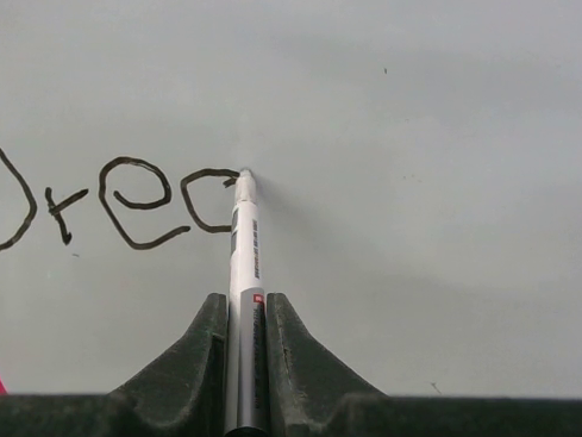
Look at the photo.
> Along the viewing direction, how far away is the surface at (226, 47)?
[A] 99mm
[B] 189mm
B
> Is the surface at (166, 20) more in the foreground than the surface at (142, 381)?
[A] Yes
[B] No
B
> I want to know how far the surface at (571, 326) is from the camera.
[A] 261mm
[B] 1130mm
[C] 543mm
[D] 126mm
A
